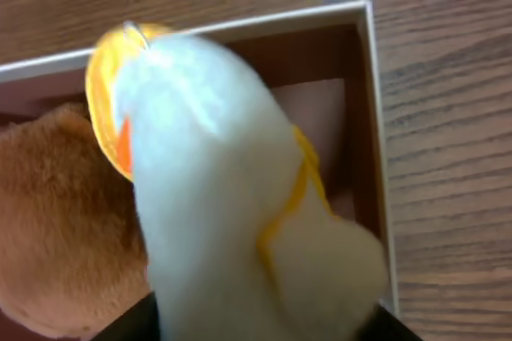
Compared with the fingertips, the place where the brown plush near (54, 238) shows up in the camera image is higher.
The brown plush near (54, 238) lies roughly 9 cm from the fingertips.
